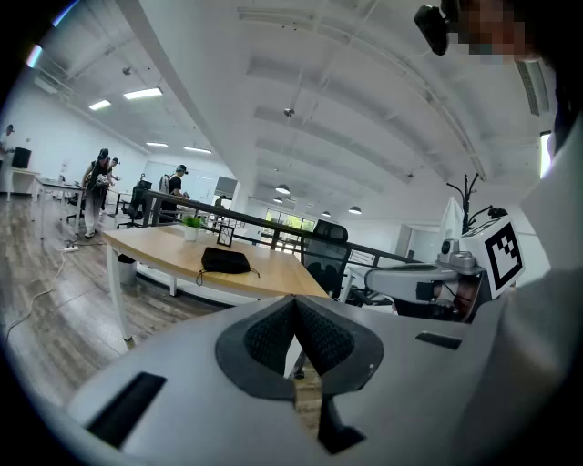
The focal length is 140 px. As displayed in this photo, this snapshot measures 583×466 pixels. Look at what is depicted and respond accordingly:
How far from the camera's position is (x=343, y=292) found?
1.359m

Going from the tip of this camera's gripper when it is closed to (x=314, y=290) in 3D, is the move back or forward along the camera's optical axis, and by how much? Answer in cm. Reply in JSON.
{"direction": "forward", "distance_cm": 50.6}

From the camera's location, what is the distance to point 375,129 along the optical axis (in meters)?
2.435

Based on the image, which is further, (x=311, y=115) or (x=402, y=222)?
(x=402, y=222)

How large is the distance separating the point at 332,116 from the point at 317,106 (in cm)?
38.8

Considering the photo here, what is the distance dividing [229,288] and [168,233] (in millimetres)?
714

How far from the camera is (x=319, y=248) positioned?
1219 mm

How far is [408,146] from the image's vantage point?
94.39 inches

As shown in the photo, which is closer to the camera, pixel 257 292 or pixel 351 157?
pixel 257 292

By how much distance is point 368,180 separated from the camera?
4.554 meters

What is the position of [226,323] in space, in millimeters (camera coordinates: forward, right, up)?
(63, -36, -52)

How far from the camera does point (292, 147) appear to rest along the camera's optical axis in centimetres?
402.7

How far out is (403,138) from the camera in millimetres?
2254

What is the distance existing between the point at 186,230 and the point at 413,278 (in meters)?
1.063

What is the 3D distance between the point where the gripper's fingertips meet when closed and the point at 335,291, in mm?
1221

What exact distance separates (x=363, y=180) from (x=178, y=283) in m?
5.759

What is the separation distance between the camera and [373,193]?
5.330m

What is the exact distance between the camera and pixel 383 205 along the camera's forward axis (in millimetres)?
5126

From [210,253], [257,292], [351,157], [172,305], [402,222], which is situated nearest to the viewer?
[257,292]

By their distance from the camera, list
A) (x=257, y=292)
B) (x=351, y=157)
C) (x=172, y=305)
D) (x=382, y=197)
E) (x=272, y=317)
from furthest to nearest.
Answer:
(x=382, y=197) > (x=351, y=157) > (x=172, y=305) > (x=257, y=292) > (x=272, y=317)

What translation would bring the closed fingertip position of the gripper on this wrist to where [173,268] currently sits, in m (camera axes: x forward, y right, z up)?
(0.337, -0.490, -0.109)

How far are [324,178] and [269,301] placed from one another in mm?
5687

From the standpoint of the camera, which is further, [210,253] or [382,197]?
[382,197]

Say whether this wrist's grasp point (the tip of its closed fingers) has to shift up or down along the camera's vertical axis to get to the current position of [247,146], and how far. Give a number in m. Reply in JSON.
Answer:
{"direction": "up", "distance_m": 2.597}

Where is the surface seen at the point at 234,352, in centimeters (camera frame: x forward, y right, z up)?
(4.3, -2.4, -5.1)

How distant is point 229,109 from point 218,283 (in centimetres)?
287.8

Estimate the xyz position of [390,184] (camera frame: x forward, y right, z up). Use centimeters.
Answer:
(430.4, 361.6, 166.3)
